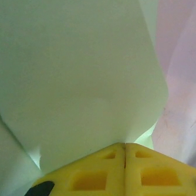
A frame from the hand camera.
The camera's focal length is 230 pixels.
The up/down move of the end effector in its own frame that lines it up with the green paper seen at x=51, y=35 is 55 millimetres up.
From the viewpoint of this photo, the green paper seen at x=51, y=35 is 58 millimetres away.
To line up with the green paper seen at x=51, y=35, the gripper must shift left.
